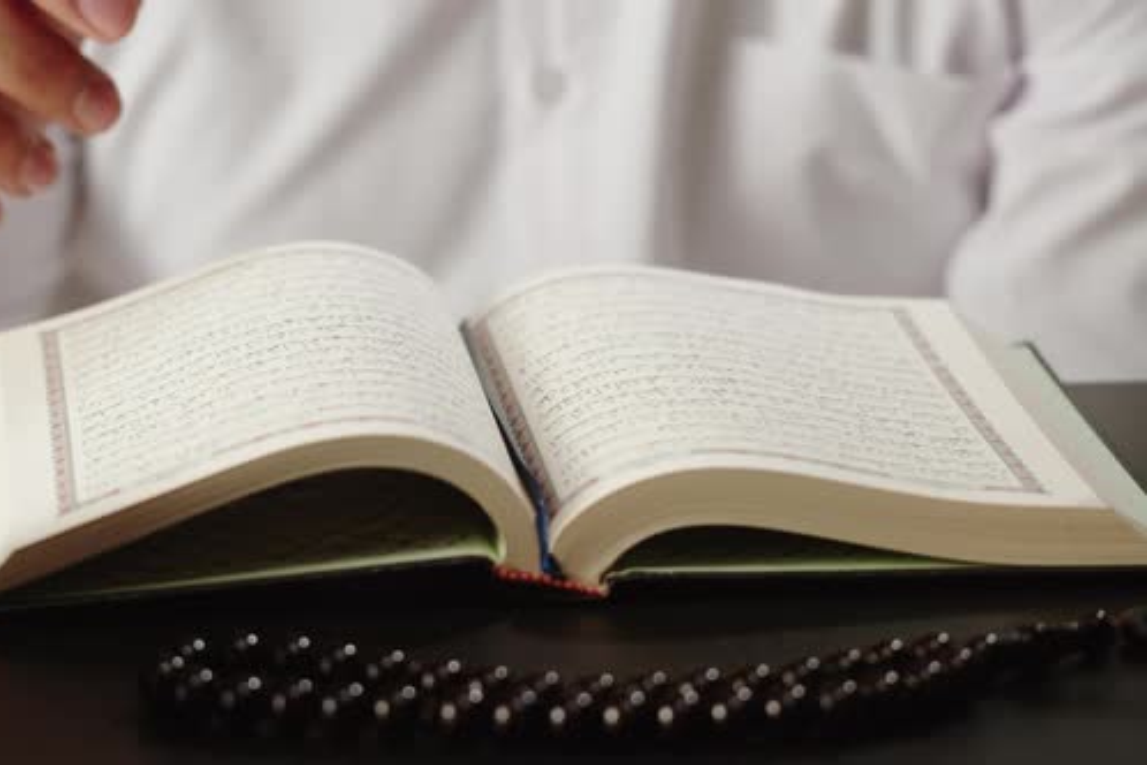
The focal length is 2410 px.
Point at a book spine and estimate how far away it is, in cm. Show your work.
Pixel: (547, 584)
Edge pixels: (494, 572), (606, 595)
Size in the image = √((606 − 494)² + (595 − 572)²) = 114 px
Actual size ≈ 2.9 cm
Depth = focal length × actual size ÷ size in the image = 2410 × 2.9 ÷ 114 = 61.3 cm
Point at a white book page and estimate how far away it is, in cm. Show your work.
Pixel: (756, 388)
Edge pixels: (475, 346), (1102, 503)
Size in the image = √((1102 − 475)² + (503 − 346)²) = 646 px
Actual size ≈ 17.7 cm
Depth = focal length × actual size ÷ size in the image = 2410 × 17.7 ÷ 646 = 66.0 cm
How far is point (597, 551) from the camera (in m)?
0.61
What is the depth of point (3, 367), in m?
0.67
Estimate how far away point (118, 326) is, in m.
0.68
